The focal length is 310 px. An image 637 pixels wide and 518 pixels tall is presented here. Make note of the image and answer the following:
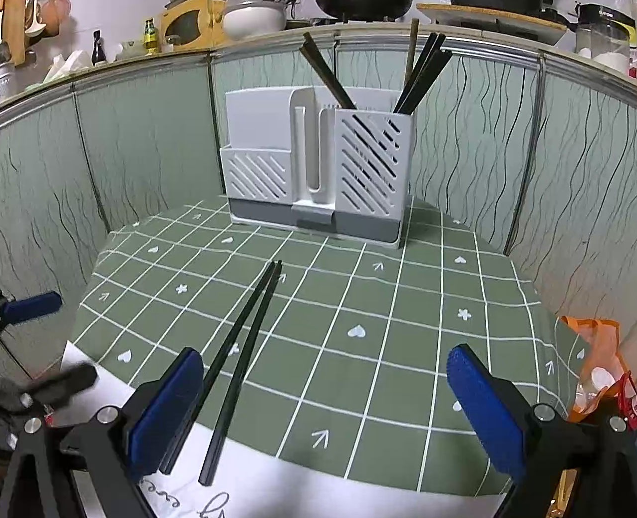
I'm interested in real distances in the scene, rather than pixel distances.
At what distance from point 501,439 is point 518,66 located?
625 millimetres

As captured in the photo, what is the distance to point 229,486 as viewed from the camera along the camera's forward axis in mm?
152

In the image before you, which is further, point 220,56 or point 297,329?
point 220,56

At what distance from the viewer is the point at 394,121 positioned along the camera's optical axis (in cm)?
28.3

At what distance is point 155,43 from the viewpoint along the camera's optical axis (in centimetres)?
98.0

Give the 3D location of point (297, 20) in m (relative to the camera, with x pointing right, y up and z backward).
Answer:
(-0.072, 0.798, -0.795)

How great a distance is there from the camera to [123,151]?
0.673 meters

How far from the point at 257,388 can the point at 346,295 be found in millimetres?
127

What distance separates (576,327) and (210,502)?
0.646 m

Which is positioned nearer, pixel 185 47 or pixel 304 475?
pixel 304 475

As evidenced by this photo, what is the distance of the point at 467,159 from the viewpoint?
0.563 meters

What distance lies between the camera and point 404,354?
239 mm

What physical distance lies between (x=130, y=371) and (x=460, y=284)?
1.125 feet

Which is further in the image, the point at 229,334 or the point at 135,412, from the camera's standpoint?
the point at 229,334

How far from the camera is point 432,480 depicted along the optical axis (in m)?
0.150

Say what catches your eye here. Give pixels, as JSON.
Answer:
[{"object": "orange bag", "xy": [596, 362]}]

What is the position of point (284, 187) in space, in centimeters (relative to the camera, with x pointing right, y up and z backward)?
(-4.2, 8.8, -37.2)

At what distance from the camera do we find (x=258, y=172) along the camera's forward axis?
371 millimetres
